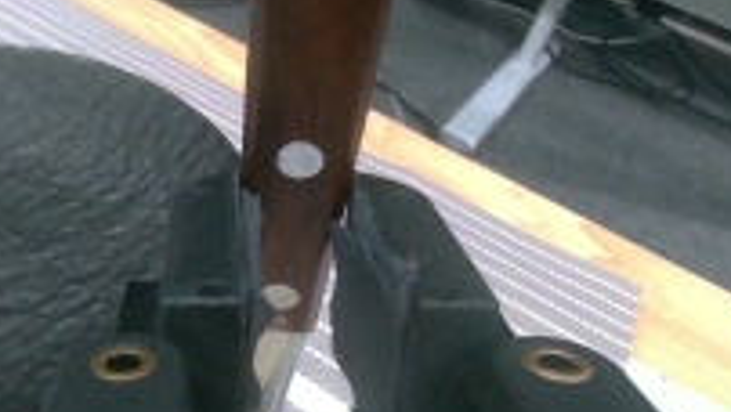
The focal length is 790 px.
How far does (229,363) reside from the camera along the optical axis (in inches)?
2.90

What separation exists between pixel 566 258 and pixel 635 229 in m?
1.146

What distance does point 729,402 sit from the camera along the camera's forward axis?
1.175 ft

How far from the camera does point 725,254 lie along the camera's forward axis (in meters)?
1.486

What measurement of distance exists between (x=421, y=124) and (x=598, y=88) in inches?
18.81

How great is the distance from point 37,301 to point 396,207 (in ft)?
0.675

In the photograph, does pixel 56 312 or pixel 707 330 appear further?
pixel 707 330

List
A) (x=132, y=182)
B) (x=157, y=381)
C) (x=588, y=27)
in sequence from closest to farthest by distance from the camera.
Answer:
(x=157, y=381) → (x=132, y=182) → (x=588, y=27)

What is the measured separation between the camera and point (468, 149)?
1.473 m

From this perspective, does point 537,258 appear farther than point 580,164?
No

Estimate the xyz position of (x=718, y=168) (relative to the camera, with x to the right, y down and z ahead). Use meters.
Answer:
(0.670, -0.074, 1.680)

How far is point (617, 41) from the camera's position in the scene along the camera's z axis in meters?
1.875

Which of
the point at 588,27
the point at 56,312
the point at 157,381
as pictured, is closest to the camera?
the point at 157,381

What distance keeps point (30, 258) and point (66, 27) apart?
0.573 feet

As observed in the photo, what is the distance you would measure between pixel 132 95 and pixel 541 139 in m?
1.334

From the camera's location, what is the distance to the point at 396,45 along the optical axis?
1707 millimetres

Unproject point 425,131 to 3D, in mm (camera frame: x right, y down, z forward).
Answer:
(103, -138, 1510)

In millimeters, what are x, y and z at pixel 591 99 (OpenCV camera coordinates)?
(456, -222, 1747)

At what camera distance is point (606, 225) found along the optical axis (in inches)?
57.43

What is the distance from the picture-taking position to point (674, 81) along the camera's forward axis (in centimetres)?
188.2

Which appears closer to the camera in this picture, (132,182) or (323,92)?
(323,92)

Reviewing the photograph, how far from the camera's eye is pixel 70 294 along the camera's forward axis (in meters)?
0.264
